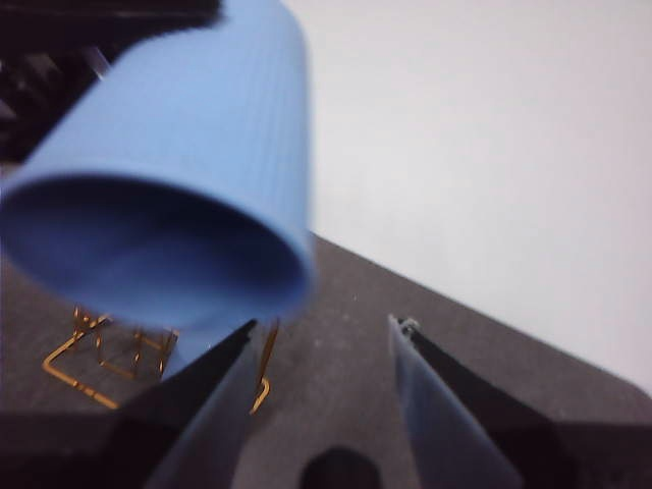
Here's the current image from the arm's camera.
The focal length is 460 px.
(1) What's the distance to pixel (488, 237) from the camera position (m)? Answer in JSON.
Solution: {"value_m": 0.799}
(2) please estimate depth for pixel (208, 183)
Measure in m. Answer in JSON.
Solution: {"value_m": 0.093}
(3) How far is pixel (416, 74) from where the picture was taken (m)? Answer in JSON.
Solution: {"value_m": 0.718}
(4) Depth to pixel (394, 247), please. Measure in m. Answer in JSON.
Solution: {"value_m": 0.866}
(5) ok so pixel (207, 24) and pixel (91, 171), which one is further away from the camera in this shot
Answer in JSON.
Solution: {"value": "pixel (207, 24)"}
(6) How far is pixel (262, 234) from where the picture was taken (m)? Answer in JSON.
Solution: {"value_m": 0.153}
